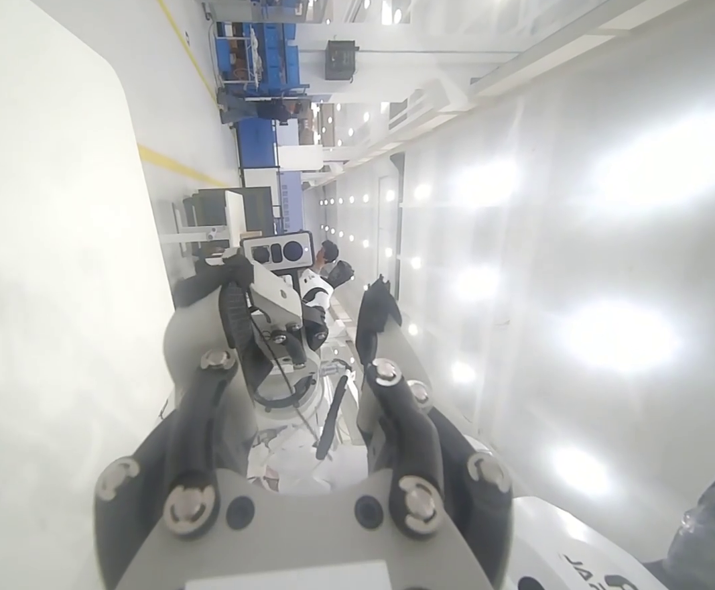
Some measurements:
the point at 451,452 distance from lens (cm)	7.8
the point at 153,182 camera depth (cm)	206.1
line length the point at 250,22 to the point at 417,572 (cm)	615.1
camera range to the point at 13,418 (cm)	22.2
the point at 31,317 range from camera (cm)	25.2
